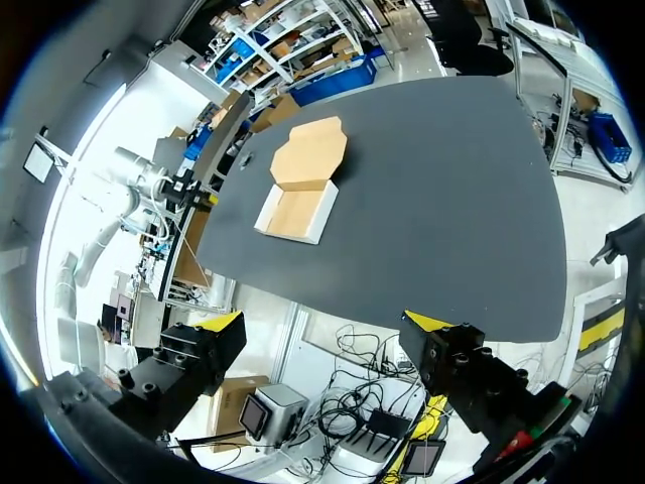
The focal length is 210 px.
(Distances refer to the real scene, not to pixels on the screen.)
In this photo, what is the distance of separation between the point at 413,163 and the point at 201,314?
2540 millimetres

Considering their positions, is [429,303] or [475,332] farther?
[429,303]

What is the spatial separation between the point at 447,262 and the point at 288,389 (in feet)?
3.865

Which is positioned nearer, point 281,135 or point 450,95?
point 450,95

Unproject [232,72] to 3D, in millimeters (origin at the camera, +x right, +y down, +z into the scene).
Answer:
(-1471, -2716, 2326)

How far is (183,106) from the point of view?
8.197 ft

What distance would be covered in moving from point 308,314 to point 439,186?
1.144 meters

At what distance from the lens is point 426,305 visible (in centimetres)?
29.4

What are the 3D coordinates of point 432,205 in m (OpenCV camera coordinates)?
(0.196, -0.067, 0.345)

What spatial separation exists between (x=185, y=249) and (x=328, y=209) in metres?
1.538

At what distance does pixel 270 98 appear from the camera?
8.060ft

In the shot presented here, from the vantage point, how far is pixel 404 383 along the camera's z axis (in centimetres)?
76.7

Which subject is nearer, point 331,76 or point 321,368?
point 321,368

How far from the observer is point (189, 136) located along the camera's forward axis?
1935 millimetres

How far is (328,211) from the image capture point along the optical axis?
0.466m

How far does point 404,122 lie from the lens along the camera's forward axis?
44.9 centimetres

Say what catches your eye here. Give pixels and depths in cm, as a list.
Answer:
- box (301, 192): 55.6 cm

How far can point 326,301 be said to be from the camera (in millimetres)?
399
